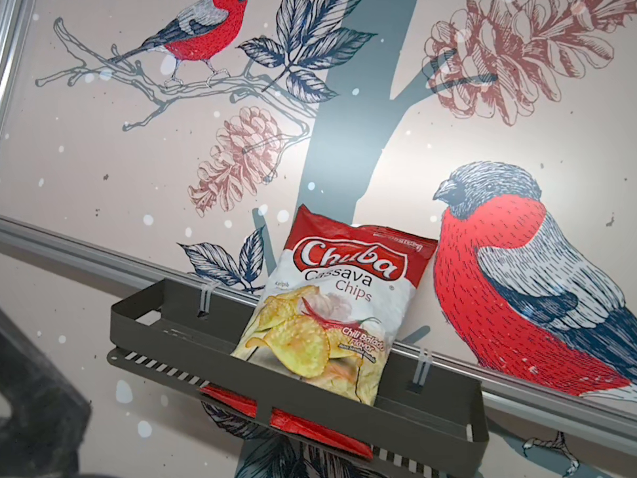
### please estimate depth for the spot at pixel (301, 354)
442mm

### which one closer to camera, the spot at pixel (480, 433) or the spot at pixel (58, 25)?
the spot at pixel (480, 433)

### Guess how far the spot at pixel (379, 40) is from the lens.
636mm

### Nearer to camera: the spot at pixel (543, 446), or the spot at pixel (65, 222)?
the spot at pixel (543, 446)

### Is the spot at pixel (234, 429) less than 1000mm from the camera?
yes

